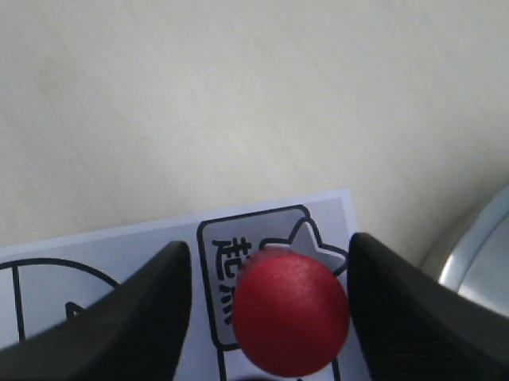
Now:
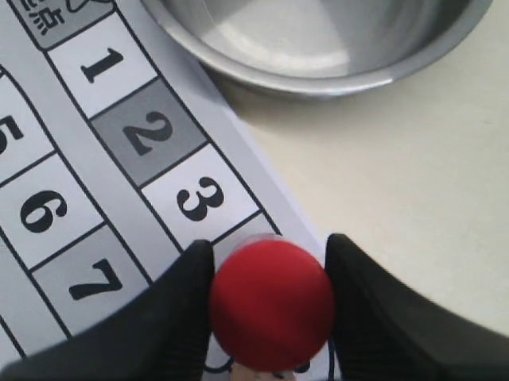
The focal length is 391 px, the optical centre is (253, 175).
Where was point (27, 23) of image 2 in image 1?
[211, 298]
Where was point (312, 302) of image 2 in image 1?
moved
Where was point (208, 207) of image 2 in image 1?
out of view
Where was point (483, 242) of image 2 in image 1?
out of view
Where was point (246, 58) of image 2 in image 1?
out of view
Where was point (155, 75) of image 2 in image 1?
out of view
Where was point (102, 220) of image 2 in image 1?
out of view
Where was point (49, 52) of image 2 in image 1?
[224, 353]
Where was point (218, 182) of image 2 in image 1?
out of view
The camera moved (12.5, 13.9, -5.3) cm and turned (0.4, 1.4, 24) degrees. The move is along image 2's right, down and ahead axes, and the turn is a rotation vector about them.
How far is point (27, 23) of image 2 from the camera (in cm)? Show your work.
Same point in image 1: (211, 298)
Lens distortion: small
With the camera's turn undone = (211, 298) rotated by (-0.4, -1.4, -24) degrees = (256, 310)
Disparity in y = 310 − 23 = 287 px
Pixels from centre = 310 − 175 = 135 px
Depth = (focal length × move down − pixels from centre × move ahead) ÷ disparity = (391 × 13.9 − 135 × (-5.3)) ÷ 287 = (5434.9 − (-715.5)) ÷ 287 = 6150.4 ÷ 287 = 21.4 cm
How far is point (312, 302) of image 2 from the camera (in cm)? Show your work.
Same point in image 1: it moved, so can't triangulate
Estimated depth ≈ 10.2 cm
